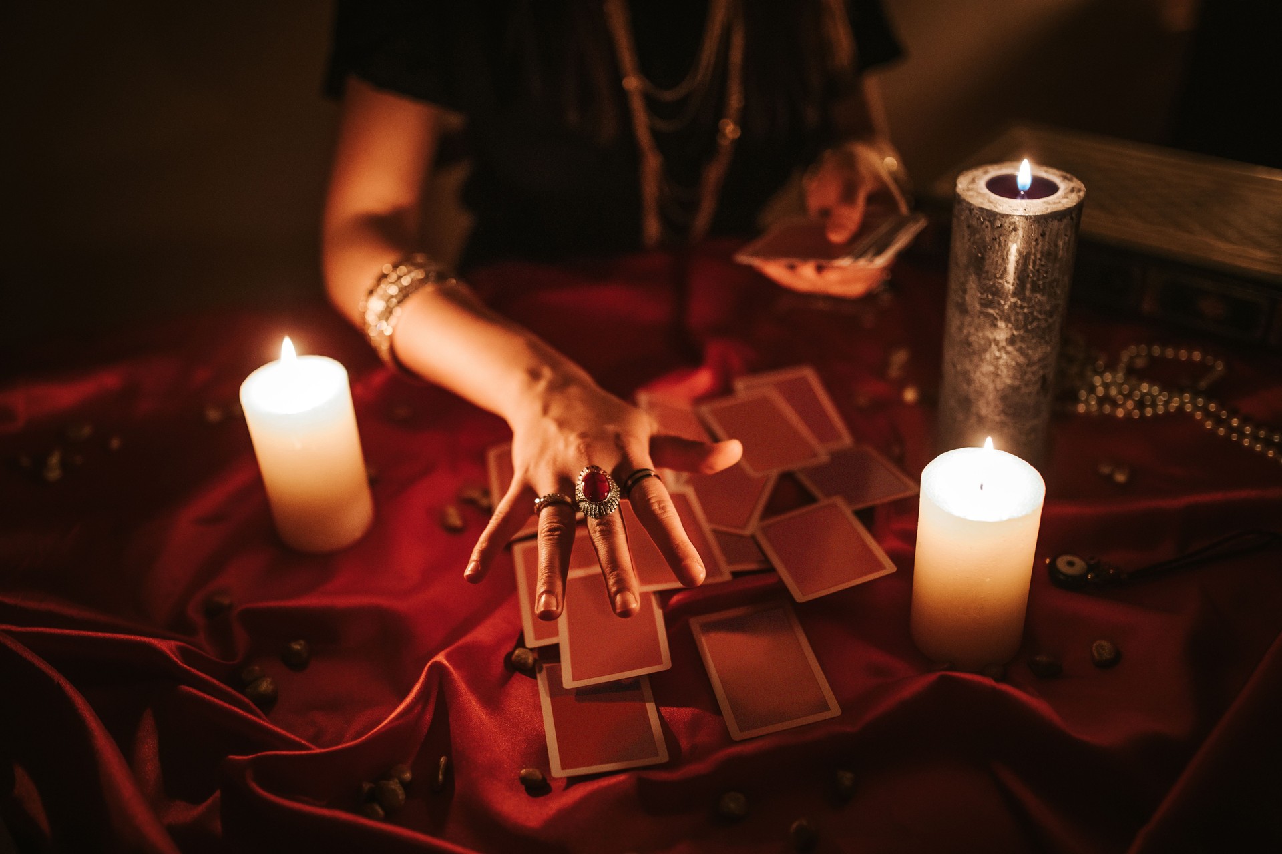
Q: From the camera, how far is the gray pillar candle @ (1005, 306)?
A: 80.4 cm
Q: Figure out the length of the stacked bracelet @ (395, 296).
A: 8.0 cm
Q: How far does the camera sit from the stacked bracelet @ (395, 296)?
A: 98.8 cm
